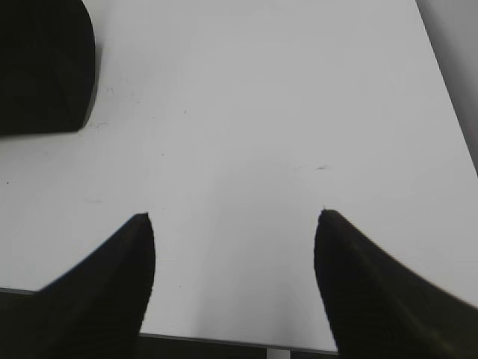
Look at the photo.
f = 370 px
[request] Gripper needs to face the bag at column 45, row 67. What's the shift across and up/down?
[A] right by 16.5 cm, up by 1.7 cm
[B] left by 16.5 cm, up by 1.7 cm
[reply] [B] left by 16.5 cm, up by 1.7 cm
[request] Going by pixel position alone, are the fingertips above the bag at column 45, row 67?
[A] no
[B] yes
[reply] [A] no
